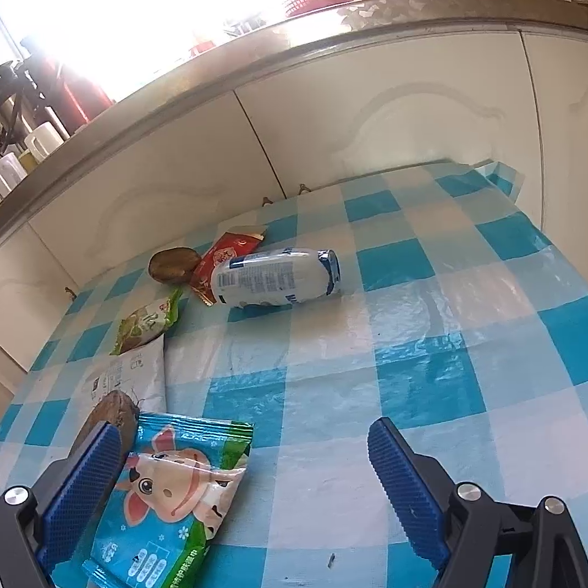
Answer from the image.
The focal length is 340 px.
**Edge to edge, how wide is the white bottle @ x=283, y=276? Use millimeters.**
39 millimeters

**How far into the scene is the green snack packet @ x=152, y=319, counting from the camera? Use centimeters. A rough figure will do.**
29 centimeters

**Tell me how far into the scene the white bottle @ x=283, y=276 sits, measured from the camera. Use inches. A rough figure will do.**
9 inches

